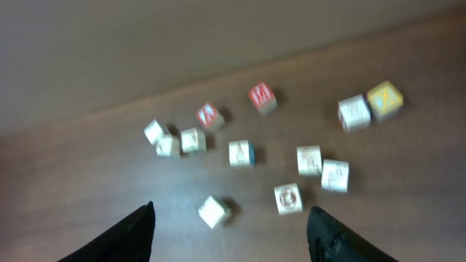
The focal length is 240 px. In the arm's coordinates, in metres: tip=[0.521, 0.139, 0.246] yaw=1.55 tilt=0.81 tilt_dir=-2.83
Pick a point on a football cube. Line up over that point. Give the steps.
Football cube: at (288, 199)
Where the gripper would land: (292, 212)
Gap right in the image ≈ -0.001 m
Gap up in the image ≈ 0.015 m
Image right, in the arm's axes = (cos(yaw), sin(yaw)) = (cos(1.55), sin(1.55)) = (0.021, 1.000)
Image up, in the arm's axes = (-sin(yaw), cos(yaw)) = (-1.000, 0.021)
Move = gap right × image right + gap up × image up = -0.001 × (0.021, 1.000) + 0.015 × (-1.000, 0.021) = (-0.015, -0.001) m
Target = tip + move = (0.521, 0.139) + (-0.015, -0.001) = (0.506, 0.138) m
Length of the move = √((-0.015)² + (-0.001)²) = 0.015 m
Lined up already (within 0.02 m)? 0.015 < 0.02, so yes
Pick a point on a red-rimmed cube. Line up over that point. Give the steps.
Red-rimmed cube: at (261, 95)
Where the gripper would land: (292, 212)
Gap right in the image ≈ -0.032 m
Gap up in the image ≈ 0.168 m
Image right, in the arm's axes = (cos(yaw), sin(yaw)) = (cos(1.55), sin(1.55)) = (0.021, 1.000)
Image up, in the arm's axes = (-sin(yaw), cos(yaw)) = (-1.000, 0.021)
Move = gap right × image right + gap up × image up = -0.032 × (0.021, 1.000) + 0.168 × (-1.000, 0.021) = (-0.169, -0.028) m
Target = tip + move = (0.521, 0.139) + (-0.169, -0.028) = (0.352, 0.111) m
Length of the move = √((-0.169)² + (-0.028)²) = 0.171 m
Lined up already (within 0.02 m)? 0.171 ≥ 0.02, so no
